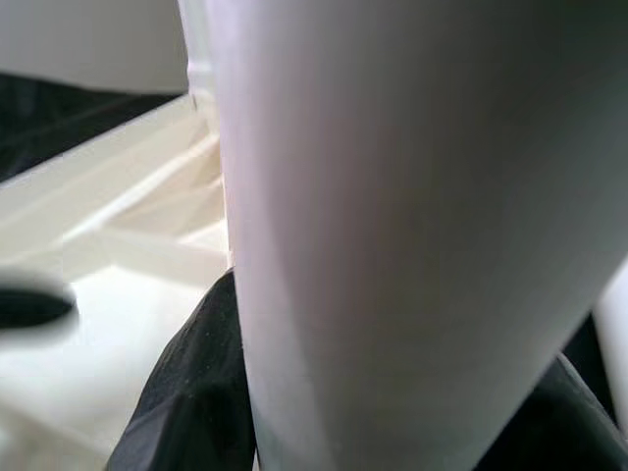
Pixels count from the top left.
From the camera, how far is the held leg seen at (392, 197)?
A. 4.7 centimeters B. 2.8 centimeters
A
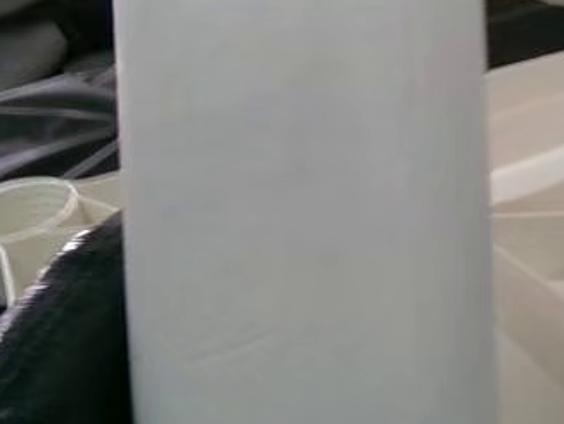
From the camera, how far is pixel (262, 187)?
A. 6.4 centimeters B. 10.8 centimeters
A
